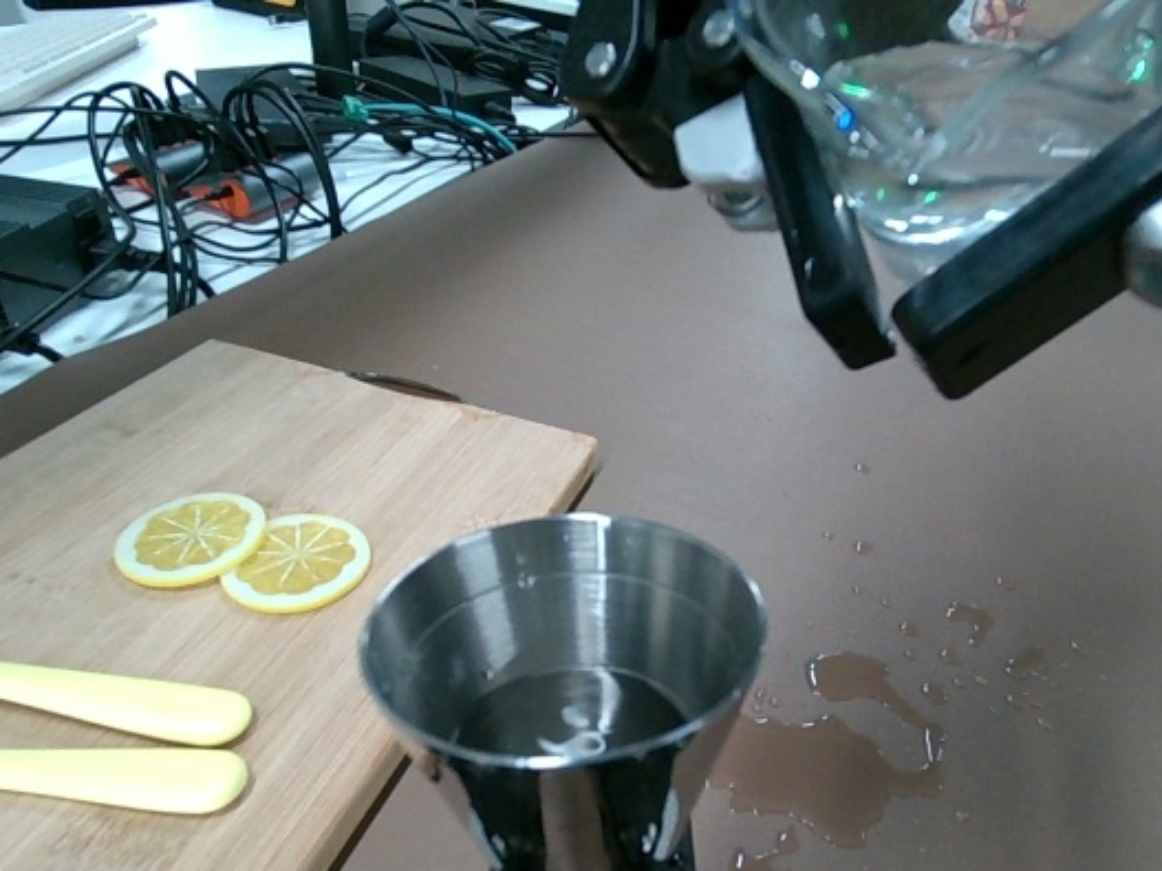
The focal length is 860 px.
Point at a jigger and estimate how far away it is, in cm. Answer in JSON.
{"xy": [561, 667], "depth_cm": 13.0}
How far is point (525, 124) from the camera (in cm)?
100.9
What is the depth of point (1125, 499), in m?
0.518
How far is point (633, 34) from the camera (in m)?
0.165
